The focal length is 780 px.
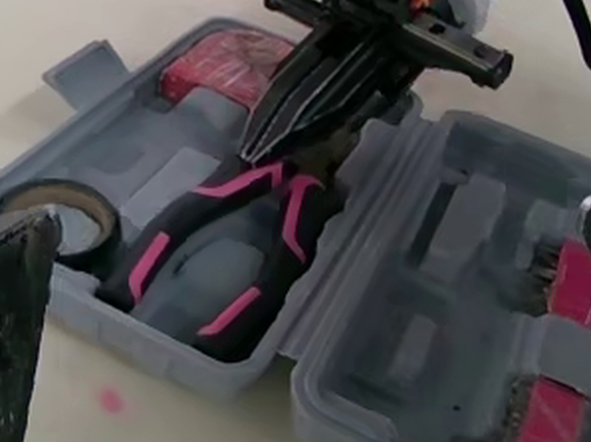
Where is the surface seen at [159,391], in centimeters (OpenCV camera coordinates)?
(-4.0, 4.9, 23.1)

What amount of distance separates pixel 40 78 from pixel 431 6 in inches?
6.70

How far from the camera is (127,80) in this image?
32.4cm

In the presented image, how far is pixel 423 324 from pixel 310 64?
0.378 ft

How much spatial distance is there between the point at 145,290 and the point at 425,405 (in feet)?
0.306

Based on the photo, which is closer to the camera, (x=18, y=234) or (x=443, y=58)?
(x=18, y=234)

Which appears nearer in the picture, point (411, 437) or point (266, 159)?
point (411, 437)

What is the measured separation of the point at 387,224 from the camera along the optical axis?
0.952 feet

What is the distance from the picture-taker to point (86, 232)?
263 mm

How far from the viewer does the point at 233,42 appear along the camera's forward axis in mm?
365

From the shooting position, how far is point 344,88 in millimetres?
308

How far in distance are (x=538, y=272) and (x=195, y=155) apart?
0.450 ft

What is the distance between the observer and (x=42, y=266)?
0.097 metres

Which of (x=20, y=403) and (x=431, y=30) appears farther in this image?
(x=431, y=30)

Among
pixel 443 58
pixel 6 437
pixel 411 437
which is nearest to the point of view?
pixel 6 437

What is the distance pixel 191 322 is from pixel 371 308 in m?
0.060

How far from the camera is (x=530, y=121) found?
38.7 cm

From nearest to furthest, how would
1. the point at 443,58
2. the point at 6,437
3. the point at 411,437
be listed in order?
the point at 6,437 → the point at 411,437 → the point at 443,58

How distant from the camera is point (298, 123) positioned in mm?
305

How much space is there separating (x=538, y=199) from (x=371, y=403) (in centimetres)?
13.6

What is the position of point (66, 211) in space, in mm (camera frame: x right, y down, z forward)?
(-80, -3, 271)

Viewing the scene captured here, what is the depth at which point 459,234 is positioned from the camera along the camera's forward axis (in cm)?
30.1

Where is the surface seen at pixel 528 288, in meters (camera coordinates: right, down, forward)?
(0.085, 0.024, 0.292)
